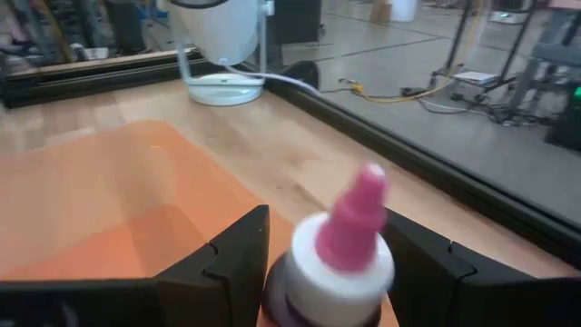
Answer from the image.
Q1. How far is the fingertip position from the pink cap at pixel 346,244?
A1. approx. 4 centimeters

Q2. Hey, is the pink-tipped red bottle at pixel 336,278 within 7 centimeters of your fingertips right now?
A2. yes

